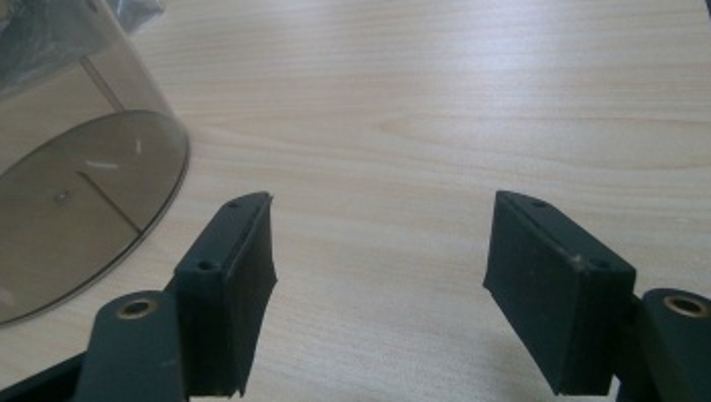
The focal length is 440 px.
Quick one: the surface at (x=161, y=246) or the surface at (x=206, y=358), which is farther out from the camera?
The surface at (x=161, y=246).
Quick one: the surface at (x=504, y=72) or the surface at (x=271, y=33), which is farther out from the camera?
The surface at (x=271, y=33).
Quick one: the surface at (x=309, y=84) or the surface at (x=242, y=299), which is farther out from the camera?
The surface at (x=309, y=84).
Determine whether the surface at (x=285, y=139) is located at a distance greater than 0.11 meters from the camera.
Yes
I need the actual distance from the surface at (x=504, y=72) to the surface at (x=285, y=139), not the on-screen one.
0.107 meters
